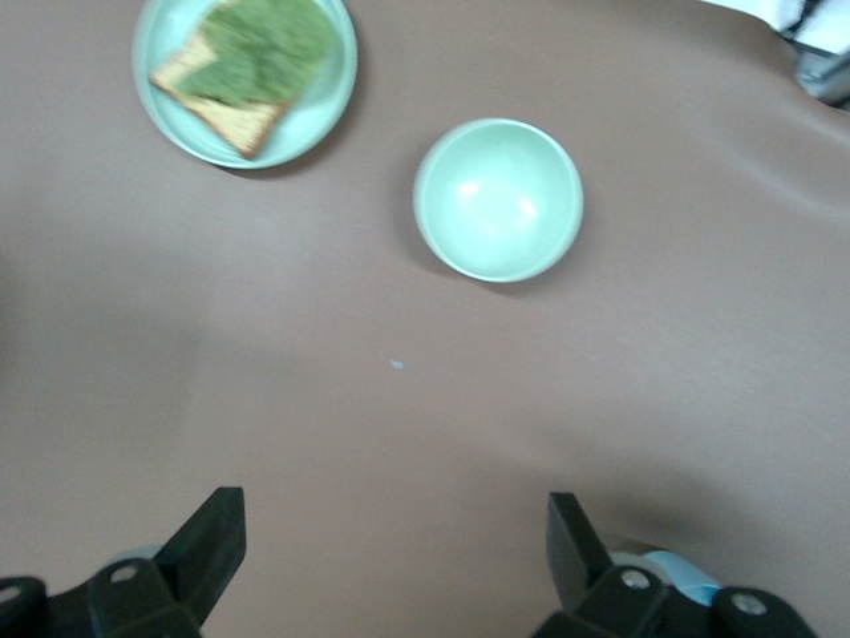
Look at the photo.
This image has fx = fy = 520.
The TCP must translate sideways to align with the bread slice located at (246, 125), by 0.156 metres to the left.
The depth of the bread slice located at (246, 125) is 0.464 metres.
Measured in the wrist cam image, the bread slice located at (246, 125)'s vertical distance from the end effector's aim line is 0.215 metres up.
